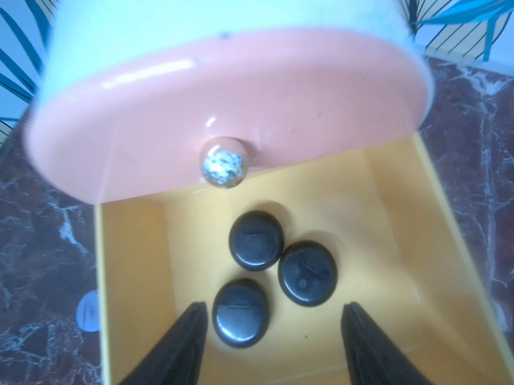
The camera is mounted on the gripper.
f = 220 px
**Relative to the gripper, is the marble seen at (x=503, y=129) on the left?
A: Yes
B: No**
B

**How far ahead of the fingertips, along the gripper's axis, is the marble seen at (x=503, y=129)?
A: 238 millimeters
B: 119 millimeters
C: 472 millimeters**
A

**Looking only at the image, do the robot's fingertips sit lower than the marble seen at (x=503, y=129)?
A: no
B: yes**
B

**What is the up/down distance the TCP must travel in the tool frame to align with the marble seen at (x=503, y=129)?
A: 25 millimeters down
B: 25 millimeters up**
B

